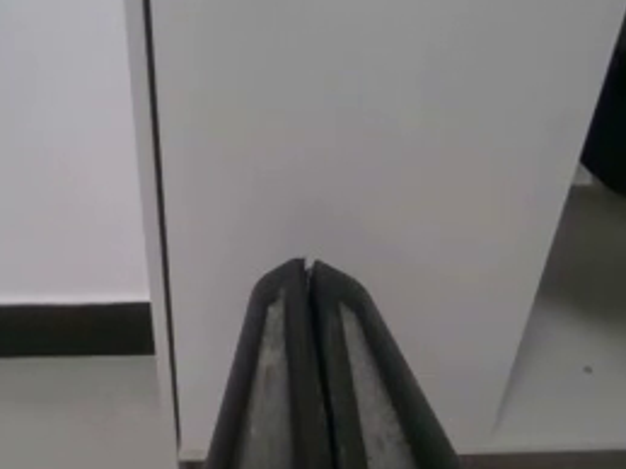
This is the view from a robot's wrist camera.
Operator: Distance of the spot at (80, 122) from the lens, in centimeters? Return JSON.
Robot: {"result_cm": 80.6}
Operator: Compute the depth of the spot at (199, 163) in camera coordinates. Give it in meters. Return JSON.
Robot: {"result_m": 0.504}
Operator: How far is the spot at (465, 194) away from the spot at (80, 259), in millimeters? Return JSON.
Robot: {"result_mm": 508}
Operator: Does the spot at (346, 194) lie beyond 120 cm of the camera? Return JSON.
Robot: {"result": false}
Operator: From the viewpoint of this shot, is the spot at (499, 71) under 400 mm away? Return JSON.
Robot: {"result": false}
